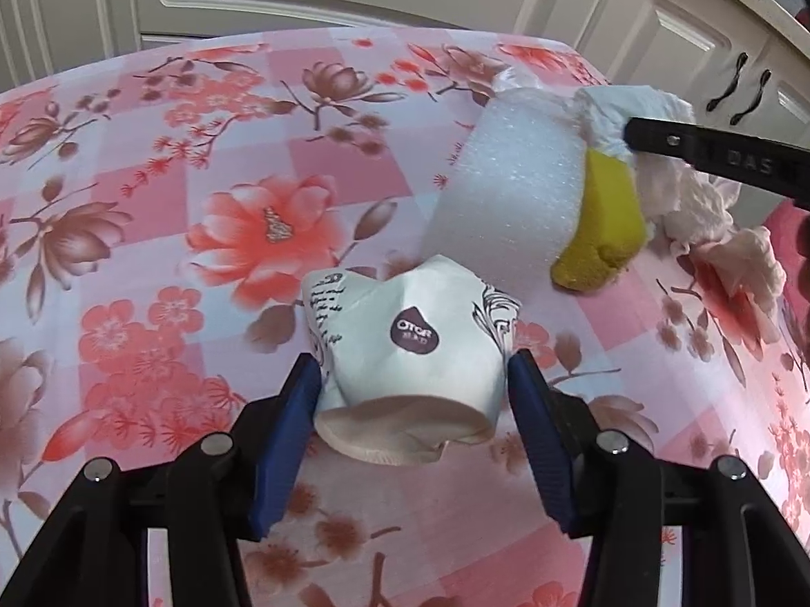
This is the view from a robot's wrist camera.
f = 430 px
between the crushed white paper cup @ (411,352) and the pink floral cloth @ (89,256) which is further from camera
the pink floral cloth
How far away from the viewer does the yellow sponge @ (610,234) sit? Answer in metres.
about 0.172 metres
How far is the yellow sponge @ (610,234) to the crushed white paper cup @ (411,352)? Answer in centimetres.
about 11.6 centimetres
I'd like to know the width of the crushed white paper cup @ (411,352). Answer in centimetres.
about 5.2 centimetres
